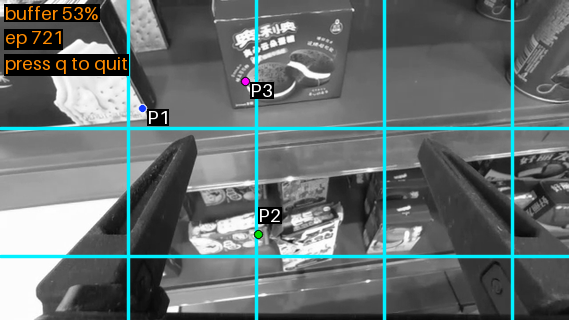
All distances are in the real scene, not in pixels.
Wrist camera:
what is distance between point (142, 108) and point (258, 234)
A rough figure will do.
About 37 cm
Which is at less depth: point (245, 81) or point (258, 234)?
Point (245, 81)
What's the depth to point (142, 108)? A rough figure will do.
About 27 cm
